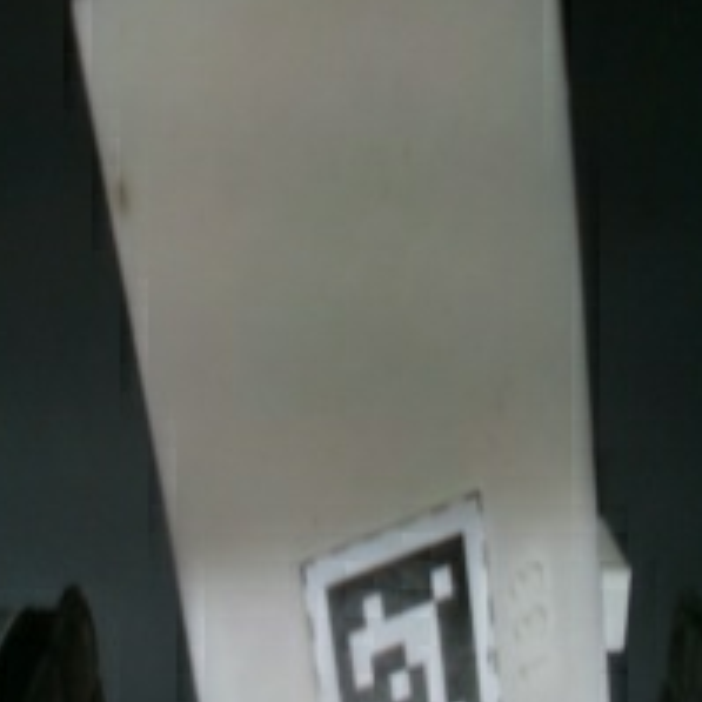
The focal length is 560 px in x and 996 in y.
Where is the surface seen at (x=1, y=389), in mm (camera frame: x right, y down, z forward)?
(-158, 10, 254)

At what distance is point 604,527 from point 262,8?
0.774 feet

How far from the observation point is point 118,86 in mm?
69

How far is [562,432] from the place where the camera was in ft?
0.25

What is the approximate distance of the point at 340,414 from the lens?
7.4 cm

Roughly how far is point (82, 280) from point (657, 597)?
0.28 meters

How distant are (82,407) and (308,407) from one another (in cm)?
21.2

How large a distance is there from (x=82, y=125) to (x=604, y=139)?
8.63 inches

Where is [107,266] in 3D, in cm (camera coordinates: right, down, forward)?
(-10.5, -2.1, 24.1)

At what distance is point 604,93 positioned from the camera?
0.23 metres

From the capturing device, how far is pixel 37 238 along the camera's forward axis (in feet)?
0.80

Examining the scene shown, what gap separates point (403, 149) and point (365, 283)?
0.035ft

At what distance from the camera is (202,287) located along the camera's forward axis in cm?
7.2

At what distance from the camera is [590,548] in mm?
78

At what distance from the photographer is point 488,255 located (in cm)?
7.2

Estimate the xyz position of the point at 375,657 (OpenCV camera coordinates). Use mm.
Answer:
(3, 24, 78)

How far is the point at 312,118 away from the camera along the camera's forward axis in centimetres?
7.0

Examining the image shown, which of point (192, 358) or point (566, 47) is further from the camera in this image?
point (566, 47)

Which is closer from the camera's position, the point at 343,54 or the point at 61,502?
the point at 343,54
